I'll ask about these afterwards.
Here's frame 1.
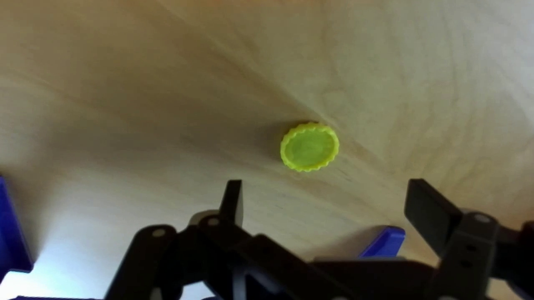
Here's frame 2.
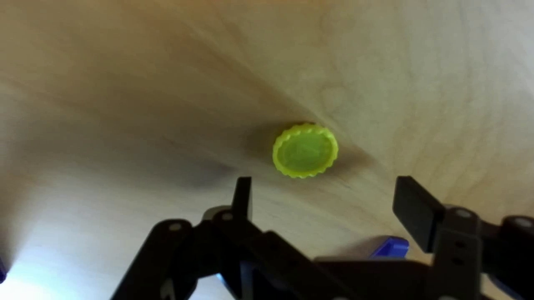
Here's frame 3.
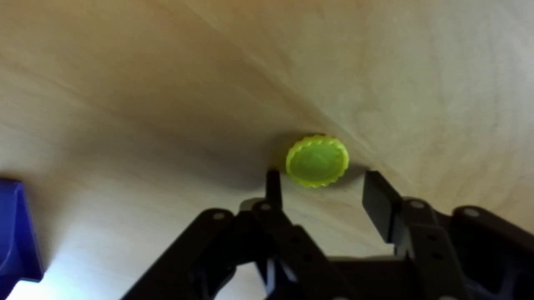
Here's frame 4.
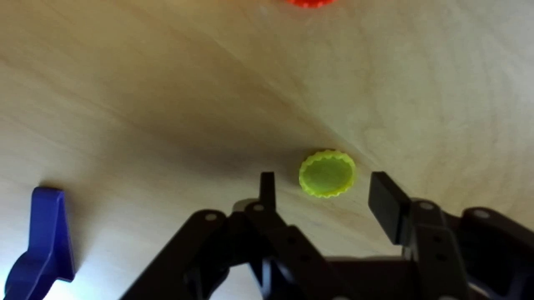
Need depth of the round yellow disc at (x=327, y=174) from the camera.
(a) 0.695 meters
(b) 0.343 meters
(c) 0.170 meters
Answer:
c
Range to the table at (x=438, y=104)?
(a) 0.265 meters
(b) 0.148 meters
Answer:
b
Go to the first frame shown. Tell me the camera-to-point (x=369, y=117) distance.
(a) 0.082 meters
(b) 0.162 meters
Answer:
b
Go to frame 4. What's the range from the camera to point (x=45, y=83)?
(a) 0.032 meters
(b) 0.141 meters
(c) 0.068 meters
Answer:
b
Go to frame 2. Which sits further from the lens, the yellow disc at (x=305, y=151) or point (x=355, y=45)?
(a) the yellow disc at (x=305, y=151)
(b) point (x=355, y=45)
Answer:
a
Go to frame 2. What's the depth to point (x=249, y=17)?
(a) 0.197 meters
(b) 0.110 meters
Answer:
b
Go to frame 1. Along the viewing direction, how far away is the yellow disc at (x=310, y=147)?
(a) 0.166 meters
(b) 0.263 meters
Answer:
a
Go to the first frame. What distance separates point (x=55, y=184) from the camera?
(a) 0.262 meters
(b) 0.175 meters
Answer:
b
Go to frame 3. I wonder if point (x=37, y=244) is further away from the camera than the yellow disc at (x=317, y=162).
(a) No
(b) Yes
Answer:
b
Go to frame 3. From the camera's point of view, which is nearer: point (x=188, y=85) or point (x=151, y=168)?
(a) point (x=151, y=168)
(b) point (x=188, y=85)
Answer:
b
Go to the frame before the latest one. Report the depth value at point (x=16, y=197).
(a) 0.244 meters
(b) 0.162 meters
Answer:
b
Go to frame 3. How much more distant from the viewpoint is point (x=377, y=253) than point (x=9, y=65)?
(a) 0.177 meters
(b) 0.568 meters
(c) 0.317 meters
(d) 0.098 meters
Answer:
d
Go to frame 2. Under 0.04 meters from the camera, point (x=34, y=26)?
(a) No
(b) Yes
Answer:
a
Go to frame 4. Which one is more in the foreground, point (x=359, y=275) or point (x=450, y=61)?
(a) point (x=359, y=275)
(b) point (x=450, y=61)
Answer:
a
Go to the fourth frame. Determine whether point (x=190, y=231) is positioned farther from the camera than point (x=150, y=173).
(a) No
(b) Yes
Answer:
a
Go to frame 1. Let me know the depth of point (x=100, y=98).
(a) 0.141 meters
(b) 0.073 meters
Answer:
a
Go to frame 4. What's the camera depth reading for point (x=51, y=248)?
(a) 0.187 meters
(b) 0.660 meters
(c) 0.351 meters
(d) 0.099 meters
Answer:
a
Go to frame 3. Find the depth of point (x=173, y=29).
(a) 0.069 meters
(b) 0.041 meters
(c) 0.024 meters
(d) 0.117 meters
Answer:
d
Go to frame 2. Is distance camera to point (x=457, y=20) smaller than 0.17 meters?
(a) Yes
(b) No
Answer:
a
